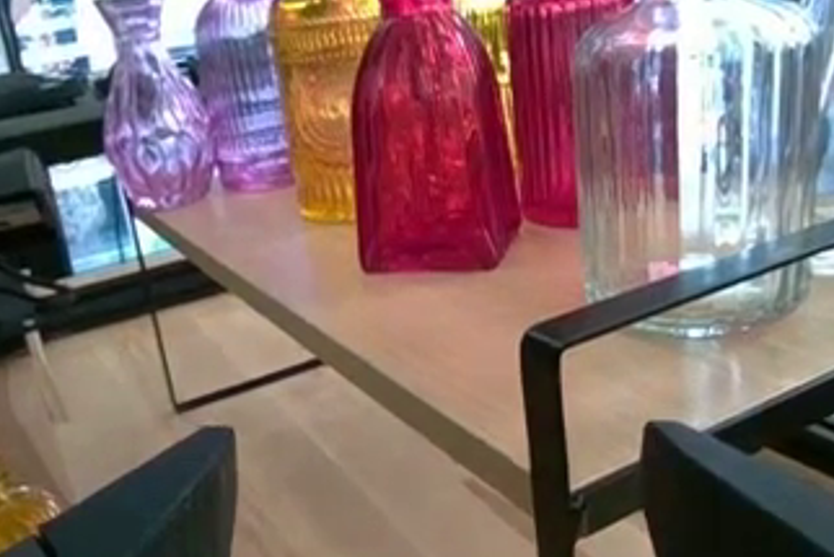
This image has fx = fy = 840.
Would moving the gripper left take it toward the yellow vase at <327, 11>?
1) Yes
2) No
1)
Please state how far the yellow vase at <327, 11> has to travel left/right, up/down and forward/back, in directions relative to the camera, to get to the red vase at <436, 200>.
1) 0.041m to the left; 0.089m up; 0.063m back
2) 0.041m to the right; 0.089m down; 0.063m back
3) 0.041m to the left; 0.089m down; 0.063m back
4) 0.041m to the right; 0.089m up; 0.063m back
2)
